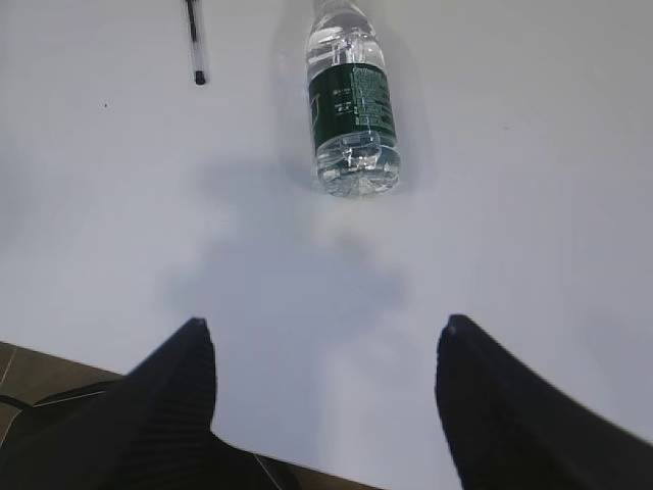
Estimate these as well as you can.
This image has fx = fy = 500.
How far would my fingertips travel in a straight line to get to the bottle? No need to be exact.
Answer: 25 cm
